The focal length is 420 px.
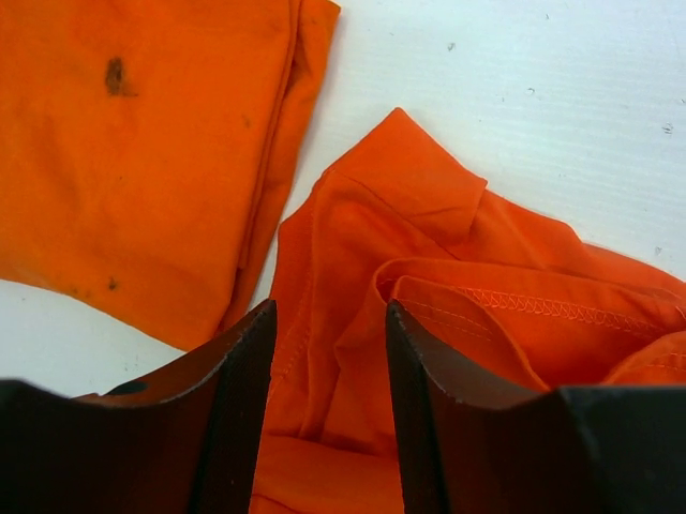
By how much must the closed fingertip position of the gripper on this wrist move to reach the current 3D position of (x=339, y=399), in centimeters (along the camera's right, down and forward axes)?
(0.3, 3.7, 3.7)

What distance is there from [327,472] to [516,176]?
0.158 metres

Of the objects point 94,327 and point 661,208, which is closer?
point 661,208

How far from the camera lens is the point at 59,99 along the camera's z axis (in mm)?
214

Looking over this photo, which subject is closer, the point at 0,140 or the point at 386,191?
the point at 386,191

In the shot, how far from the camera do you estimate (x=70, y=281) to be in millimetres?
193

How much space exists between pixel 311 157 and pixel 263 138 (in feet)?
0.099

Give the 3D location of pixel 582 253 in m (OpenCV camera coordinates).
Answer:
(0.098, -0.003, 0.174)

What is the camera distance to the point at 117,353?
0.225 m

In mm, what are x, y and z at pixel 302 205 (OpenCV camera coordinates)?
(-22, -26, 195)

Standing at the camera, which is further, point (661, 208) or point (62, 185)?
point (62, 185)

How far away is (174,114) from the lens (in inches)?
8.00

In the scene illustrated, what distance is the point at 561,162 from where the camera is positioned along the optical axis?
0.193 meters

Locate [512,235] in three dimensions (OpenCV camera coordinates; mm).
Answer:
(68, -11, 174)

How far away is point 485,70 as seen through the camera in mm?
203

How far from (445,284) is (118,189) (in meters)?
0.161

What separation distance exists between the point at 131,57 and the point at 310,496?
22.7cm

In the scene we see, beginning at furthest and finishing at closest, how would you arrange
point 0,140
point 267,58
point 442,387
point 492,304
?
point 0,140 → point 267,58 → point 492,304 → point 442,387

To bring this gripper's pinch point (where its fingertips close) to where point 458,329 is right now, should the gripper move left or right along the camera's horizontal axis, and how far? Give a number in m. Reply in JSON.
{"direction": "right", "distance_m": 0.053}

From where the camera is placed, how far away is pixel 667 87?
18.7 centimetres

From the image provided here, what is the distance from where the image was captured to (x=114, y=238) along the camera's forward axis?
19.6 centimetres

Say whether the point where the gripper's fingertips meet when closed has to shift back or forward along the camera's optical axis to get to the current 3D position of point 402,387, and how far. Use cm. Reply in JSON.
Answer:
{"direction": "back", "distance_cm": 3.8}

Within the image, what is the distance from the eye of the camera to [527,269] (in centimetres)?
17.1

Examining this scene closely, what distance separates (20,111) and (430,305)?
0.760ft

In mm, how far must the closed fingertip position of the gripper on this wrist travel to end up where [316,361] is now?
41

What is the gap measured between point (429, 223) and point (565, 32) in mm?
119

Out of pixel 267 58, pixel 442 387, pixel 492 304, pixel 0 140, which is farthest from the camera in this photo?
pixel 0 140
